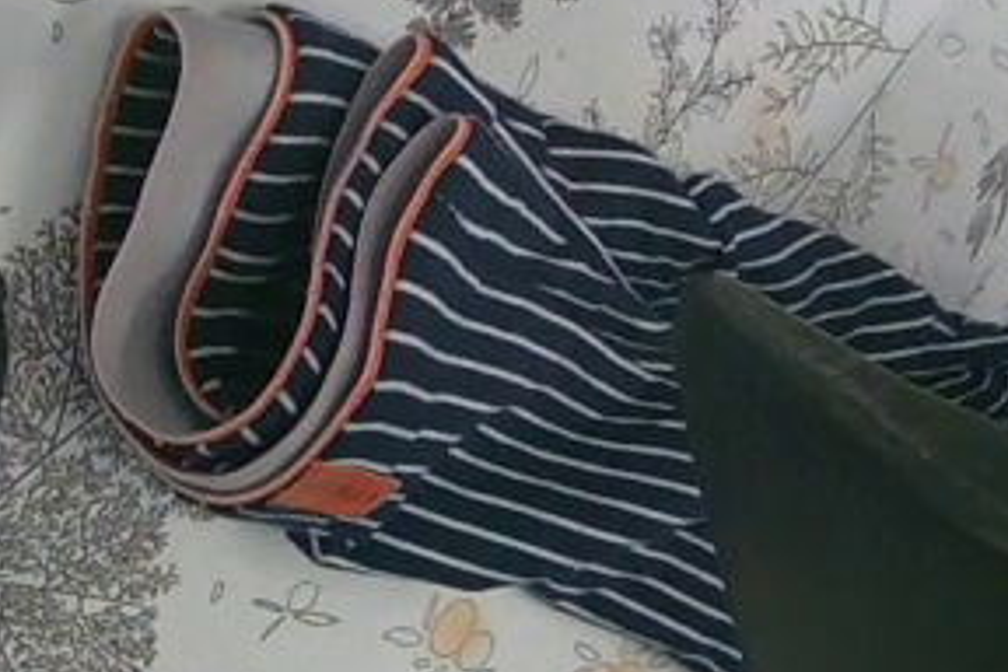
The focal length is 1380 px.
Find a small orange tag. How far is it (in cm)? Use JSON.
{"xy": [344, 491], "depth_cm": 21.1}
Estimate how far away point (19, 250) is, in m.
0.215
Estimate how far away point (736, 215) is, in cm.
28.2
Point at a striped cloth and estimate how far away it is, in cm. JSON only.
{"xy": [383, 295], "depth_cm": 20.2}
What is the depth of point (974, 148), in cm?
35.7
